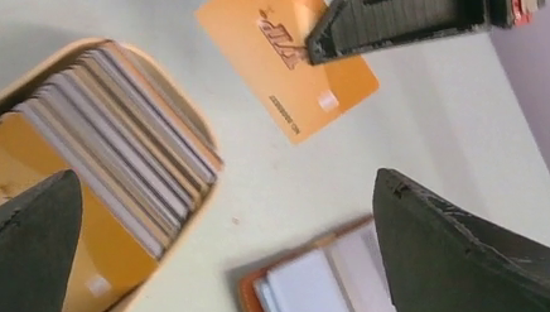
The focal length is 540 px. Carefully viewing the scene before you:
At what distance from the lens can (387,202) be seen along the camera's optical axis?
0.457ft

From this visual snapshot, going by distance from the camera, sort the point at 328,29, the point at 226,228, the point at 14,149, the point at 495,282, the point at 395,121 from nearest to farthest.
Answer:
the point at 495,282, the point at 14,149, the point at 328,29, the point at 226,228, the point at 395,121

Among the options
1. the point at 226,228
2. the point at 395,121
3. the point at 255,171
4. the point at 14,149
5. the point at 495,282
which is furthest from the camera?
the point at 395,121

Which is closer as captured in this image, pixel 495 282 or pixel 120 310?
pixel 495 282

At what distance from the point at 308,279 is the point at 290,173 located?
0.076 meters

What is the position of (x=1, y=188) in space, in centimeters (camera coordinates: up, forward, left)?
(-1.3, 21.2, 11.1)

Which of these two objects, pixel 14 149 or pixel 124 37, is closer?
pixel 14 149

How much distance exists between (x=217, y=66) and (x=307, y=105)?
0.120 m

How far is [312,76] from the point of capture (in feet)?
0.879

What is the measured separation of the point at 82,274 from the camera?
223 mm

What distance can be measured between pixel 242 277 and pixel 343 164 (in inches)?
5.91

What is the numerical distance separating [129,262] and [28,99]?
0.261 feet

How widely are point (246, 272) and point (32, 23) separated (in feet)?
0.613

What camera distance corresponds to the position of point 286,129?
0.277 meters

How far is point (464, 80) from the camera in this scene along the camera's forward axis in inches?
25.43

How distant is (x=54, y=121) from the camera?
21.9cm

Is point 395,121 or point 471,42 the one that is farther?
point 471,42

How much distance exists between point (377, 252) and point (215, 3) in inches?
8.81

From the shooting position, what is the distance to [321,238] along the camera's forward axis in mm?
377

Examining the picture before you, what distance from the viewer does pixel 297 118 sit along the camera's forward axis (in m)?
0.275

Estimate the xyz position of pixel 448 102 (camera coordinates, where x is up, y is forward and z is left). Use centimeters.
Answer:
(5.8, 59.4, -18.5)

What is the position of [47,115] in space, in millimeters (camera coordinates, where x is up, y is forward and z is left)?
(17, 218, 95)

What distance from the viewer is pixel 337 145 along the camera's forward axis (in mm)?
430
